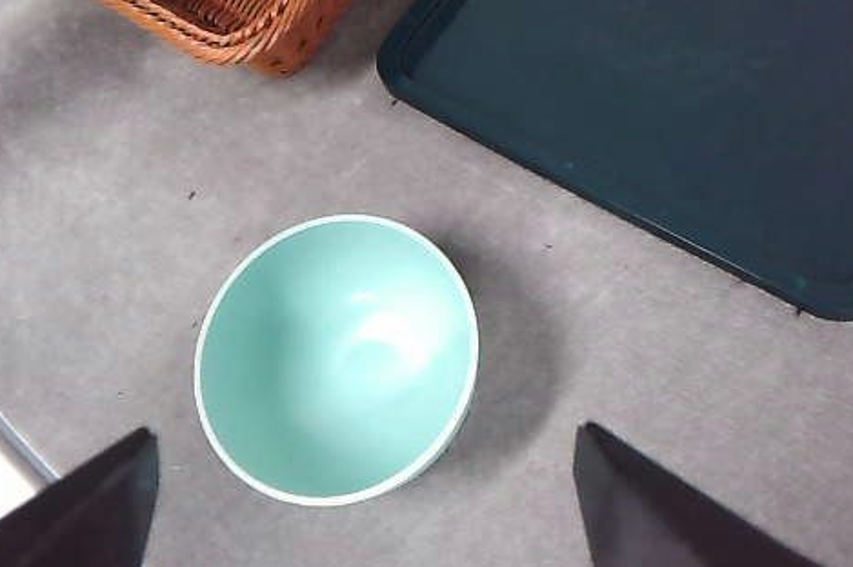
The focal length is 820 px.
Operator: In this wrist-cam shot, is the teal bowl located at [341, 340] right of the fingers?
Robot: no
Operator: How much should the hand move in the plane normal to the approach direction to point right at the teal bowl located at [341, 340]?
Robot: You'd move 1.2 cm to the left and 10.3 cm down.
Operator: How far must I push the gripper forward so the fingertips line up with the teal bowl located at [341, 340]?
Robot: About 23.8 cm along the axis.
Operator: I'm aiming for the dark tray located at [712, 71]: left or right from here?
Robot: Right.
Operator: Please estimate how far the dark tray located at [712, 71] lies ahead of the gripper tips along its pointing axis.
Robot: Around 28.1 cm to go.
